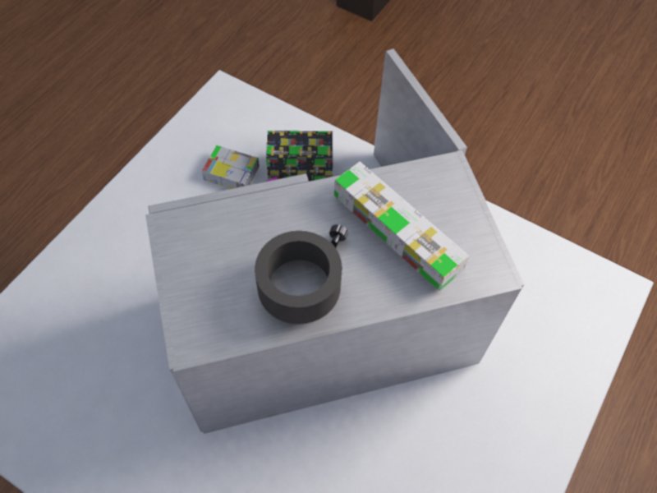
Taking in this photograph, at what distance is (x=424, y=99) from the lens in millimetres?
1039

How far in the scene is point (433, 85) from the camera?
8.394ft

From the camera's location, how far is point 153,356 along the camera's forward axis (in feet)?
3.608

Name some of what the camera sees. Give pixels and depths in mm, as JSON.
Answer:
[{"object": "box", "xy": [300, 154], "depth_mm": 1224}, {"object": "bolt", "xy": [337, 234], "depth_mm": 893}]

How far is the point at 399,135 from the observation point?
1.165 m

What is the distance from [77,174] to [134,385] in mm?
1430

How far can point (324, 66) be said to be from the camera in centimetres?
259.5

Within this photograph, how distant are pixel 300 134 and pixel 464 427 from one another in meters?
0.581

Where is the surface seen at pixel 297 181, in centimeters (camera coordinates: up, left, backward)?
(9.1, 4.3, -95.6)

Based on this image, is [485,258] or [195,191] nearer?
[485,258]

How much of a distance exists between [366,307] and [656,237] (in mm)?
1716

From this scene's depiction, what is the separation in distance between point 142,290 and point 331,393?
0.372 metres

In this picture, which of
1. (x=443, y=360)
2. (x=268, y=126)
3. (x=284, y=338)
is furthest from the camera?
(x=268, y=126)

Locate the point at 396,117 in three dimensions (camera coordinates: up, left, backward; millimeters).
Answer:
(217, -113, -1149)

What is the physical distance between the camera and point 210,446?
1.028 meters

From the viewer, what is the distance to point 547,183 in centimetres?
233.5

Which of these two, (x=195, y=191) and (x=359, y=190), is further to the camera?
(x=195, y=191)

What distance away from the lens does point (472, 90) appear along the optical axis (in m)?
2.548
